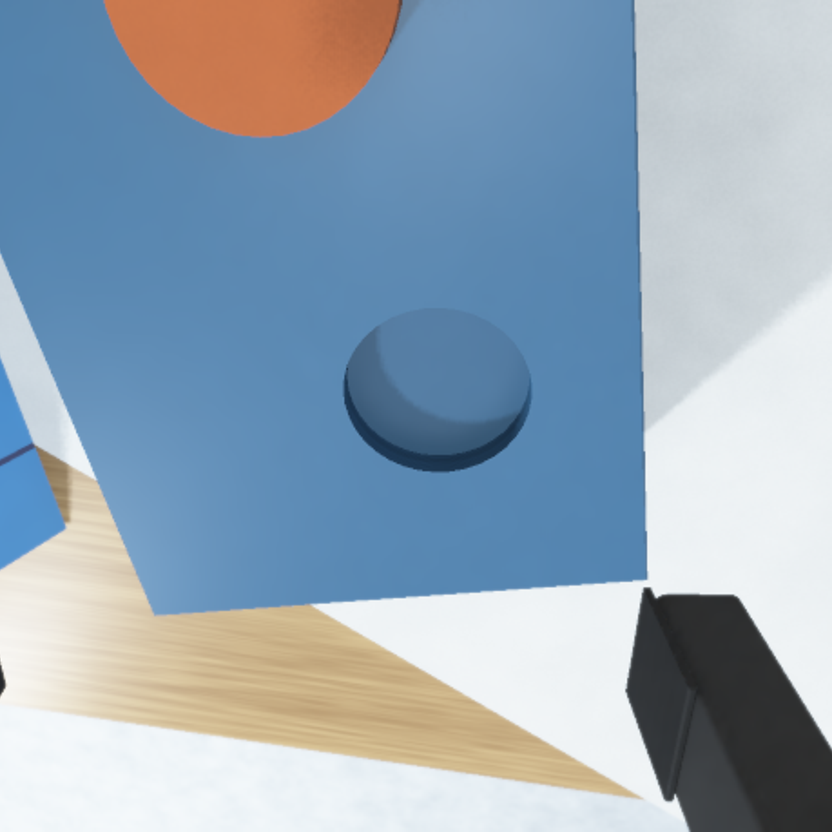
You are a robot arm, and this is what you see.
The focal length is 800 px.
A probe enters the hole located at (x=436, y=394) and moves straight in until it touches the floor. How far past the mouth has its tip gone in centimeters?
approx. 0.6 centimeters
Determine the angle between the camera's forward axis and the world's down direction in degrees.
approx. 31 degrees
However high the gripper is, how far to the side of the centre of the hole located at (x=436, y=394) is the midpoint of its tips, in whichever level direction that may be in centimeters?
approx. 1.6 centimeters
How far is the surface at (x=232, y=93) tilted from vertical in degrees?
approx. 90 degrees
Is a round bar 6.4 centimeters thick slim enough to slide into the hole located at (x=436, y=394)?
no
